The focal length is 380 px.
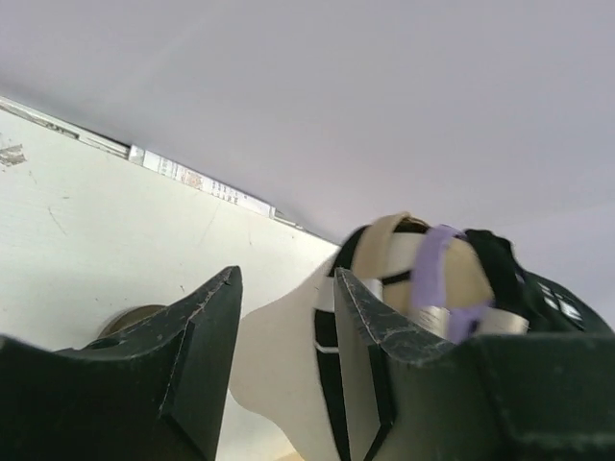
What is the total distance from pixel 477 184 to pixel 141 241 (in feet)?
1.98

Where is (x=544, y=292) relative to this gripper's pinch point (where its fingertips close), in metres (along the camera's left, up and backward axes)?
(-0.146, -0.017, -0.066)

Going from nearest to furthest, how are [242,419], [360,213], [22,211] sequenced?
[22,211] < [242,419] < [360,213]

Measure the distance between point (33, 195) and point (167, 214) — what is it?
17.9 cm

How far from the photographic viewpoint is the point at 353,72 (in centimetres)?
44.5

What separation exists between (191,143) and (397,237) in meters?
0.43

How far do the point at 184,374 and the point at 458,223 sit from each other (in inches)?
35.66

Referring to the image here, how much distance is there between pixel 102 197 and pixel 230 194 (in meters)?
0.24

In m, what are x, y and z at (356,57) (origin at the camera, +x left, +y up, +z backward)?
(-0.064, 0.199, -0.422)

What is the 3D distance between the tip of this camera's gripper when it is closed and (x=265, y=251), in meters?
0.59

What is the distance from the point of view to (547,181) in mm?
711

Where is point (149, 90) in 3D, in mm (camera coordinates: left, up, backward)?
(186, 177, -461)

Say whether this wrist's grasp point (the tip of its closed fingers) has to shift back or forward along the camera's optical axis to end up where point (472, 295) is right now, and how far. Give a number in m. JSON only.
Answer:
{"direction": "forward", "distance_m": 0.055}

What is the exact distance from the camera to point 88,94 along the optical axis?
46.1cm

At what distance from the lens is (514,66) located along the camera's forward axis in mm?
454

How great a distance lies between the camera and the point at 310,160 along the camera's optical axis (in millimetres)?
629

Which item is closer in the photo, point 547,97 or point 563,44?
point 563,44

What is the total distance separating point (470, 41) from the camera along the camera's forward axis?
16.31 inches

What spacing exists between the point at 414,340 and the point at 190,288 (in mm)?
542

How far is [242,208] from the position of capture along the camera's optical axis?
71.4 cm

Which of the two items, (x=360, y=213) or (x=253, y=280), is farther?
(x=360, y=213)

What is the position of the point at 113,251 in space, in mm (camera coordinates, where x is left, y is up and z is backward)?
(247, -23, -498)

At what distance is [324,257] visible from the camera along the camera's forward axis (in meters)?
0.90

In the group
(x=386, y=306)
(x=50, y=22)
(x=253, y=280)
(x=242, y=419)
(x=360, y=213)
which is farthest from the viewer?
(x=360, y=213)

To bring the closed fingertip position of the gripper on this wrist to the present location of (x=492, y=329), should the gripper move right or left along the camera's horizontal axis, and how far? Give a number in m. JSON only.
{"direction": "right", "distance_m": 0.102}

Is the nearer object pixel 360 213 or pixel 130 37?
pixel 130 37

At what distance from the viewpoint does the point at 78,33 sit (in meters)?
0.37
